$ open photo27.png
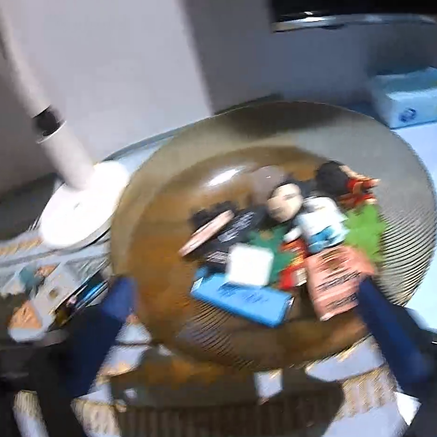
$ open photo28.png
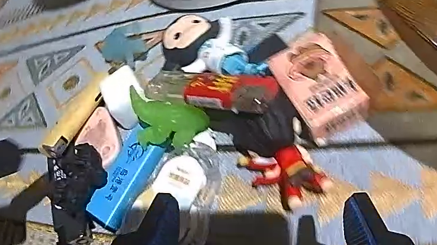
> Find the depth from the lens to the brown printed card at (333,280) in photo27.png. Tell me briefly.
7.6 inches or so.
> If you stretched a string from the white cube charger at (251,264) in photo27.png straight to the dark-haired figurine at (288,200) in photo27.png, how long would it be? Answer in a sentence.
My estimate is 2.6 inches.
